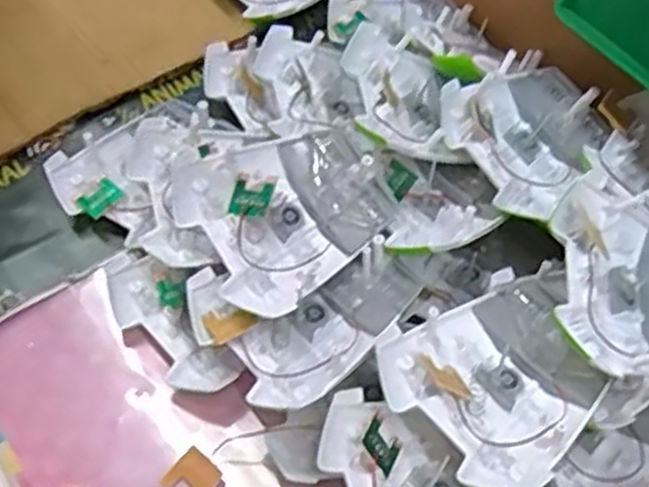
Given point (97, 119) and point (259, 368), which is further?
point (97, 119)

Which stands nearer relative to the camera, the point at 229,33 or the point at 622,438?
the point at 622,438

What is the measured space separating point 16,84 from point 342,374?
1.115 ft

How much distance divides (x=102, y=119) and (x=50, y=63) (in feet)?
0.221

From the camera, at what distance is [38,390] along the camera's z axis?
44.5cm

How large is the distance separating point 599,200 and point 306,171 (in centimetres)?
16.2

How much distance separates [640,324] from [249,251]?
0.210 meters

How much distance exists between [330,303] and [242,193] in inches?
3.06

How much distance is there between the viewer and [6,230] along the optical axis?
500 millimetres

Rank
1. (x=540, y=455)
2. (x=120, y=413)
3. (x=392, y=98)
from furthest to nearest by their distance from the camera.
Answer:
(x=392, y=98)
(x=120, y=413)
(x=540, y=455)

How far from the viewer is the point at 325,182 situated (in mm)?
436

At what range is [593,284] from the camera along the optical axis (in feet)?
1.195

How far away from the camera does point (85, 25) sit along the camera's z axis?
1.924ft

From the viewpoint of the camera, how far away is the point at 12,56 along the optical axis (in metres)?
0.570

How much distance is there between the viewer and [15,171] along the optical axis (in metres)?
0.529

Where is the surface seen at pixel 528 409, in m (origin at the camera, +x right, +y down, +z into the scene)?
(0.100, 0.080, 0.367)

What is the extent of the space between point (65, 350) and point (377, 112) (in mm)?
226

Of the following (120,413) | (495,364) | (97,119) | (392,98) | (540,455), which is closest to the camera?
(540,455)

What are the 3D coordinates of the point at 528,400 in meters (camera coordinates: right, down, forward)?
(0.101, 0.077, 0.370)

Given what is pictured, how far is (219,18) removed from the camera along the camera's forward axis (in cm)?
58.8

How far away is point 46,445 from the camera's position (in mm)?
431

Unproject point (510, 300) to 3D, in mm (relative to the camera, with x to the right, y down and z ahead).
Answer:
(100, 30, 400)

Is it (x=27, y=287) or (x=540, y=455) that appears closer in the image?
(x=540, y=455)
